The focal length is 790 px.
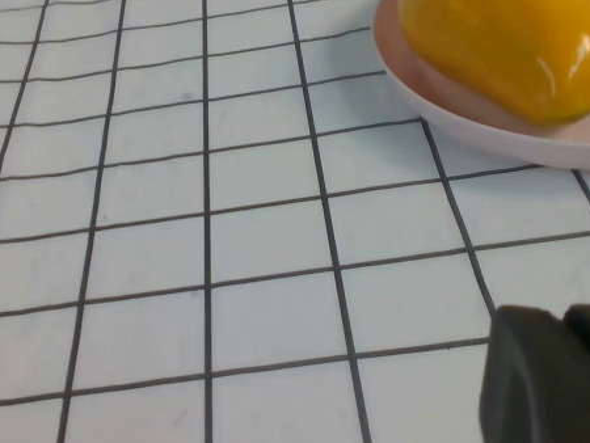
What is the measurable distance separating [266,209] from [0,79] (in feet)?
0.598

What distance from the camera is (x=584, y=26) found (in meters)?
0.294

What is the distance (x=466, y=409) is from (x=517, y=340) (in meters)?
0.156

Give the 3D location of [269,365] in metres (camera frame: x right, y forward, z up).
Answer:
(-0.008, 0.262, -0.047)

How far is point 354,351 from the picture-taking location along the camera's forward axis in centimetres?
26.2

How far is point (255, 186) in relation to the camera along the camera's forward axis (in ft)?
1.068

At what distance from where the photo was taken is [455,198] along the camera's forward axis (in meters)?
0.307

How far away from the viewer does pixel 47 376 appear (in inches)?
10.57

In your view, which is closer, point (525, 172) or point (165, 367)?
point (165, 367)

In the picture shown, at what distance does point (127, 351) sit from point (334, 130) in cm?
13.5

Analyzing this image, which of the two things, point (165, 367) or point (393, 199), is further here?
point (393, 199)

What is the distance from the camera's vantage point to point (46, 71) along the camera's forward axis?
1.336 feet

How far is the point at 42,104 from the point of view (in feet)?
1.266

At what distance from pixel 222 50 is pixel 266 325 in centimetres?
18.1

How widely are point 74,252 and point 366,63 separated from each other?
0.165 metres

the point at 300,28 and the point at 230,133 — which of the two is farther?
the point at 300,28

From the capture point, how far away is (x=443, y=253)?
0.287 m

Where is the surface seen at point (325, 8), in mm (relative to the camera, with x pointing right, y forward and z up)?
(16, 420, 113)

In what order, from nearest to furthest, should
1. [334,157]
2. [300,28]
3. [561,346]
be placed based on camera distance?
[561,346] < [334,157] < [300,28]

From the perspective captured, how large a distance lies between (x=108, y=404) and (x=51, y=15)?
0.900 feet

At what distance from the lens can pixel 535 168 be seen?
0.314 meters

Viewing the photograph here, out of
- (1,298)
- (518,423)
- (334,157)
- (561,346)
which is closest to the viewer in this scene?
(518,423)

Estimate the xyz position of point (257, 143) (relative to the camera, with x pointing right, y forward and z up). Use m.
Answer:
(-0.016, 0.345, 0.034)
